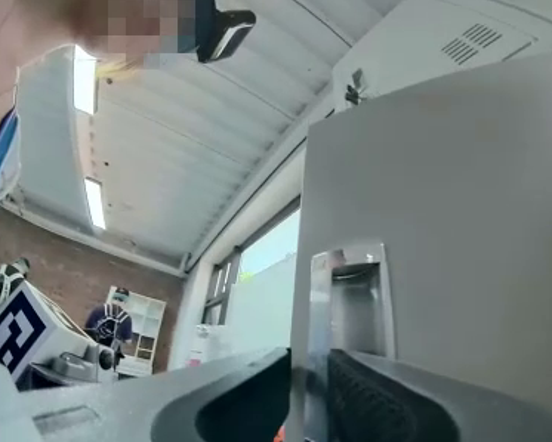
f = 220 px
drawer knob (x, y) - not in the image
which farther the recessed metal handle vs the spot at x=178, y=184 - the spot at x=178, y=184
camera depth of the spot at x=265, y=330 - 1.9m
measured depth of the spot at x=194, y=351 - 1.1m
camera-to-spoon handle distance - not in the image
